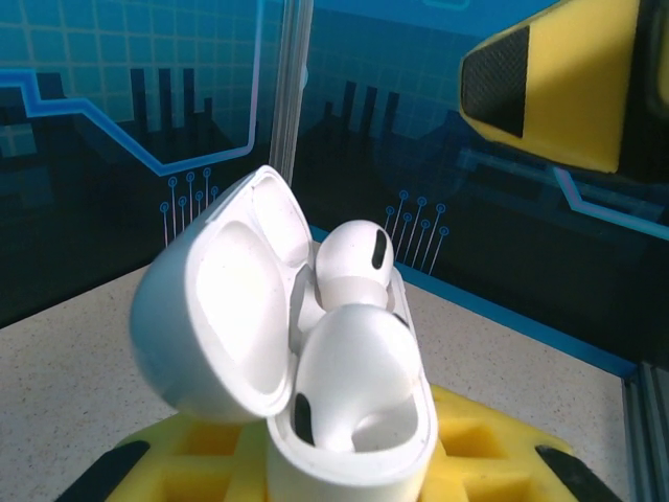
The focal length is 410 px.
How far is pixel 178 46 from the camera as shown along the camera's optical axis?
1.876ft

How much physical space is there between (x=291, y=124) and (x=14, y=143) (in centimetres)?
47.3

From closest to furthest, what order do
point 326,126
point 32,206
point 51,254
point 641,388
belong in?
point 32,206 < point 51,254 < point 641,388 < point 326,126

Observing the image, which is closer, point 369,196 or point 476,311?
point 476,311

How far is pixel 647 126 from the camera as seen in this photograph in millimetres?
118

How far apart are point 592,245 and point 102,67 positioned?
0.730 m

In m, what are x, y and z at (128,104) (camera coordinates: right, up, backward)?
(-0.276, 0.196, -0.540)

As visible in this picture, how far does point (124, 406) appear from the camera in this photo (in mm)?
432

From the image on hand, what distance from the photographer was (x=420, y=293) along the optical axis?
2.352 ft

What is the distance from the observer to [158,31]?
0.539 m

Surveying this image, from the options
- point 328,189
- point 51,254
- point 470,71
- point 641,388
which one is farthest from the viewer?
point 328,189

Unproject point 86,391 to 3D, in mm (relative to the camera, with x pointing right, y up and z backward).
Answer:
(-271, -154, -440)

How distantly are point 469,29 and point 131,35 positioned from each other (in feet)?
1.563

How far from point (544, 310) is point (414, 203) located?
291 millimetres

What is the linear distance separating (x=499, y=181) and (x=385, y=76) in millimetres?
263

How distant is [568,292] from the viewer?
2.189 ft

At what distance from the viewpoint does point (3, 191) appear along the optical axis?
452 millimetres

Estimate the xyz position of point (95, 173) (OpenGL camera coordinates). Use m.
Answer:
(-0.318, 0.103, -0.537)

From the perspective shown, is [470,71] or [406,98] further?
[406,98]

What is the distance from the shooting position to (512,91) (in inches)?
4.32

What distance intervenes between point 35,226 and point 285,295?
0.563 m

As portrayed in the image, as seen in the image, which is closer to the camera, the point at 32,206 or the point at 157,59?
the point at 32,206

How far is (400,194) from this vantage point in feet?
2.504
